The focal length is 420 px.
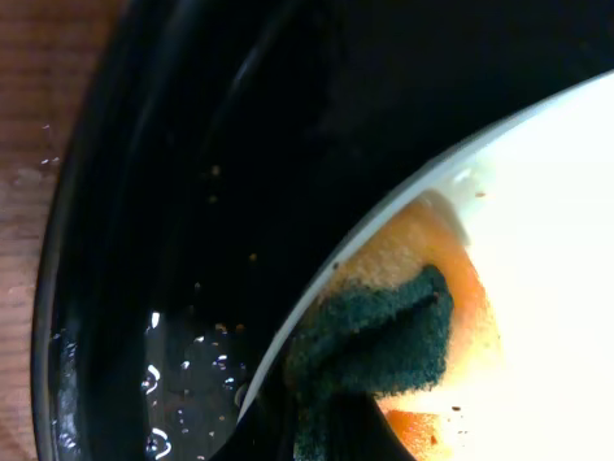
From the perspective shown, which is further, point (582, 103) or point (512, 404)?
point (512, 404)

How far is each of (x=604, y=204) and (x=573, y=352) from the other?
44 millimetres

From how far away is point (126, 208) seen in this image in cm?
8.9

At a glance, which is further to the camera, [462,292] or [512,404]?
[512,404]

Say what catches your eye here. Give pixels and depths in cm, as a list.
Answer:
- plate [596, 190]: 9.8 cm
- tray [152, 190]: 8.8 cm
- sponge [400, 336]: 9.0 cm

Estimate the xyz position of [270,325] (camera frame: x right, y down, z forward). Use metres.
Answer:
(-0.009, 0.022, 0.099)

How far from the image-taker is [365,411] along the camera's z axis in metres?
0.068

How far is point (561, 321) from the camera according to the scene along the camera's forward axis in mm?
112

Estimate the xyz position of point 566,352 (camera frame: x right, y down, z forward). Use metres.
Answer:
(0.073, 0.034, 0.116)

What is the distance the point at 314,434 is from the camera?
8.2 centimetres

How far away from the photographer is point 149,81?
0.266 ft

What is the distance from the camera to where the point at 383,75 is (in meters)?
0.087

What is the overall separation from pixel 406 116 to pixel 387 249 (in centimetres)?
2.9

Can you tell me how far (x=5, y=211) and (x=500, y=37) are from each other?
0.105 m

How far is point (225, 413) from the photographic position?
105mm

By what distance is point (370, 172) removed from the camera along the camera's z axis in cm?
9.3

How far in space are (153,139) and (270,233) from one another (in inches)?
1.21
